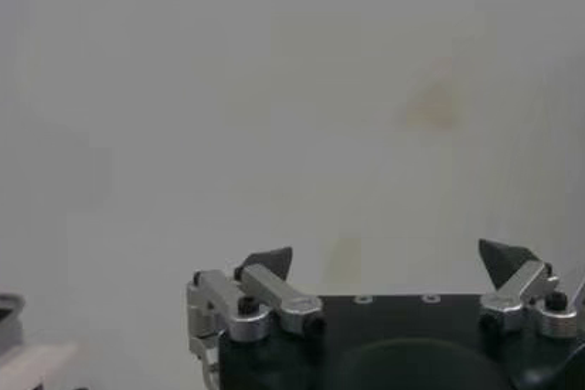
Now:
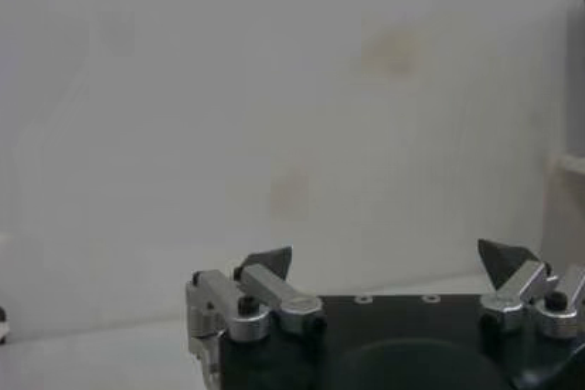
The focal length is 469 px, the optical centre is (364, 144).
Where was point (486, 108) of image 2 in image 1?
[541, 153]
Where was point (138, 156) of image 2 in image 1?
[196, 234]
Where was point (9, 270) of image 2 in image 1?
[88, 351]
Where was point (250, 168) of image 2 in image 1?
[303, 236]
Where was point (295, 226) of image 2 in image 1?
[352, 291]
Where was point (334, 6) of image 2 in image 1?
[372, 68]
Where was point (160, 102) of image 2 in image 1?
[213, 181]
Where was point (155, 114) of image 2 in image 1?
[209, 192]
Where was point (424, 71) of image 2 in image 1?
[470, 122]
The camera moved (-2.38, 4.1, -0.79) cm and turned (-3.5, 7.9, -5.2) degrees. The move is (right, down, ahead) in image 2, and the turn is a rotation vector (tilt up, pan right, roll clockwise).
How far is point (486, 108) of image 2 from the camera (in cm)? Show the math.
In image 1: (541, 153)
Lens distortion: small
With the camera's turn undone = (541, 153) rotated by (3.5, -7.9, 5.2) degrees = (470, 137)
Disparity in y = 137 − 108 = 29 px
Pixels from centre = 137 − 144 = -7 px
Depth = (focal length × move down − pixels from centre × move ahead) / disparity = (469 × 4.1 − (-7) × (-0.79)) / 29 = (1922.9 − 5.53) / 29 = 1917.37 / 29 = 66.1 cm
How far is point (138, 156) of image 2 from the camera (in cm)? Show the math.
In image 1: (196, 234)
Lens distortion: small
With the camera's turn undone = (196, 234) rotated by (3.5, -7.9, 5.2) degrees = (114, 190)
Disparity in y = 190 − 156 = 34 px
Pixels from centre = 190 − 144 = 46 px
Depth = (focal length × move down − pixels from centre × move ahead) / disparity = (469 × 4.1 − 46 × (-0.79)) / 34 = (1922.9 − (-36.34)) / 34 = 1959.24 / 34 = 57.6 cm
